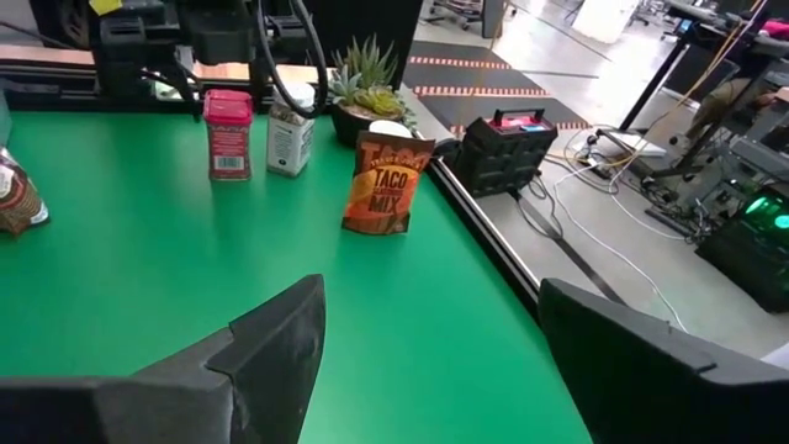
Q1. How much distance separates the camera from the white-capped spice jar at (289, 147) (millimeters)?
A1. 471 mm

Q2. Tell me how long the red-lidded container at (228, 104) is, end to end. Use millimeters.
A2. 99 mm

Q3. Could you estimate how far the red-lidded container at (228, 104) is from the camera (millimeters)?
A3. 433 mm

